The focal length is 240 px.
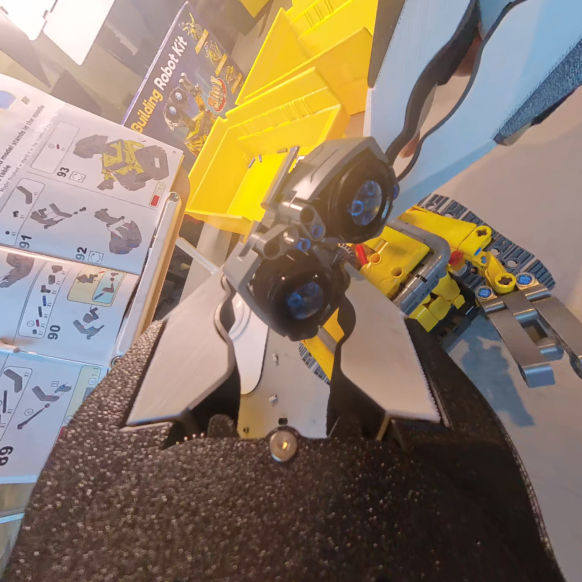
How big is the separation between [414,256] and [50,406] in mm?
303

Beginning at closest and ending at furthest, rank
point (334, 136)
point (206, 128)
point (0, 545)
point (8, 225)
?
point (8, 225) → point (334, 136) → point (206, 128) → point (0, 545)

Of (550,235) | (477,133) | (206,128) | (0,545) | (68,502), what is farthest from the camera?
(0,545)

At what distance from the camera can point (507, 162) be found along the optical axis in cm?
22.3

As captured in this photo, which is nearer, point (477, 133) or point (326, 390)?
point (477, 133)

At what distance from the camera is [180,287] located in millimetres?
2192

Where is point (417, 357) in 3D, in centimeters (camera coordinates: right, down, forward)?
(4.0, 2.1, 7.8)

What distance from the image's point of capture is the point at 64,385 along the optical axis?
0.214 meters

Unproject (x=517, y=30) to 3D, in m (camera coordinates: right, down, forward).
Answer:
(0.077, -0.089, 0.083)

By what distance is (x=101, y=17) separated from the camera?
1.427 ft

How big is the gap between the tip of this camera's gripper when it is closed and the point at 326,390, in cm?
16.7

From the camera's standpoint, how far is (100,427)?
5.9cm

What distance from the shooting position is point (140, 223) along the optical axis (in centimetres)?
27.0

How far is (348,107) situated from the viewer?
375mm

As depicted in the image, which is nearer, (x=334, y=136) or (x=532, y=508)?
(x=532, y=508)

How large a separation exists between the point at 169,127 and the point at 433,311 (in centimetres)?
60.1

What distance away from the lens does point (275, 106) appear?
0.392 meters

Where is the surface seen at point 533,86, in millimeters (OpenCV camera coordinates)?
(85, -72, 85)

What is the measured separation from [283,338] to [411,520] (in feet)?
0.935

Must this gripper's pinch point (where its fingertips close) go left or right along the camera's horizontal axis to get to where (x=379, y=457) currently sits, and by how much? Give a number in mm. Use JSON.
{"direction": "right", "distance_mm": 18}

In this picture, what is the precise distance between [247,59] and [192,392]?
0.879 m

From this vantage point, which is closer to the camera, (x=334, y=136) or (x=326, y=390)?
(x=326, y=390)

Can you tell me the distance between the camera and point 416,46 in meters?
0.099

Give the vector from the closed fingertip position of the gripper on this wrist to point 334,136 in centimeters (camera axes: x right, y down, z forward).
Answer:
(6.1, -19.9, 18.5)

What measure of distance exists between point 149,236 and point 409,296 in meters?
0.267

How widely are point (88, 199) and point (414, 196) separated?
0.310m

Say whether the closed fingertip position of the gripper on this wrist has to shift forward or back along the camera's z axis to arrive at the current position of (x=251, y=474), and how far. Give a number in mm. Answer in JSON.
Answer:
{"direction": "back", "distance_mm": 105}
